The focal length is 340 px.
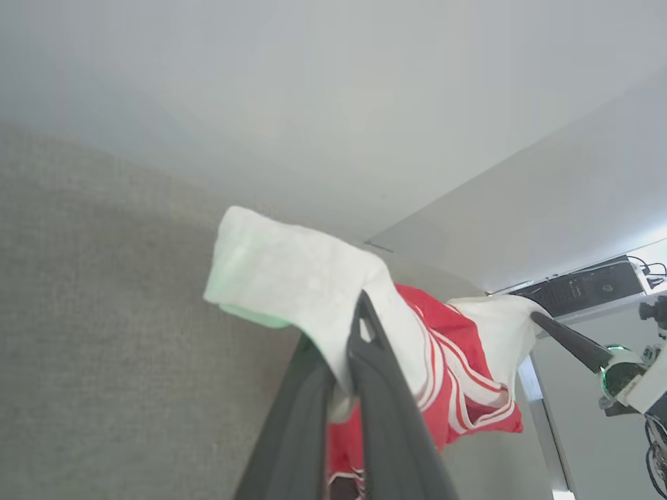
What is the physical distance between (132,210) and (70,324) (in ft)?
0.310

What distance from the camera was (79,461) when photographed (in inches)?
7.21

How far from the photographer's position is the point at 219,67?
1.193 ft

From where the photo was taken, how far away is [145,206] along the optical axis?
10.65 inches

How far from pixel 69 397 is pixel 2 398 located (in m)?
0.030

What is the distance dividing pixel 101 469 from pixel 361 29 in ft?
1.324

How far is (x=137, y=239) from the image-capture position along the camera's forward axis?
25.5cm

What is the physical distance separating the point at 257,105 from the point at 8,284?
1.012ft

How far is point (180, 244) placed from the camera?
276mm

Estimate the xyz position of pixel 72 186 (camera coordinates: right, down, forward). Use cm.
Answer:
(-18.3, -4.5, 24.0)

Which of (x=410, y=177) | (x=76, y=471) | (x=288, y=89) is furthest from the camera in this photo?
(x=410, y=177)

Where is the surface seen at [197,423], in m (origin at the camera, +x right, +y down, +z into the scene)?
(-0.090, 0.115, 0.230)

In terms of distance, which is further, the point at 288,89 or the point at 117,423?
the point at 288,89

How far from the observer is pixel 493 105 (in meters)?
0.433

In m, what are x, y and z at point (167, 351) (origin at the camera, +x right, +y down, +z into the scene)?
(-0.112, 0.068, 0.236)

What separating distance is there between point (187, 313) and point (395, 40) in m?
0.330

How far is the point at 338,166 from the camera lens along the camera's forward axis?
52.6cm

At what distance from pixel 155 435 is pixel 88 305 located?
9.0 centimetres

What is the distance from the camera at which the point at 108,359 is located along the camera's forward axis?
0.692 ft

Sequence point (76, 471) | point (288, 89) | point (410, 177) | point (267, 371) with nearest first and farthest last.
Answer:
point (76, 471), point (267, 371), point (288, 89), point (410, 177)

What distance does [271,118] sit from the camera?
432mm

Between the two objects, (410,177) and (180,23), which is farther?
(410,177)

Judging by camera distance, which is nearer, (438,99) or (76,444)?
(76,444)
